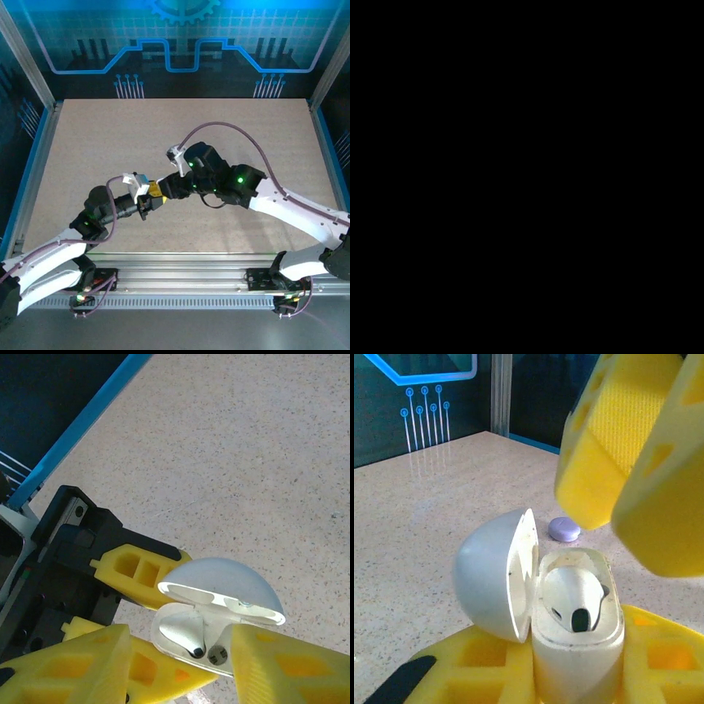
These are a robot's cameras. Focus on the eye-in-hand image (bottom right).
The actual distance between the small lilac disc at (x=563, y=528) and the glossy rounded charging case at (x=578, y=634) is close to 16.5 in.
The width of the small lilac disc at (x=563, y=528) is 2.0 in.
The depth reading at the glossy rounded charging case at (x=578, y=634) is 2.5 in.
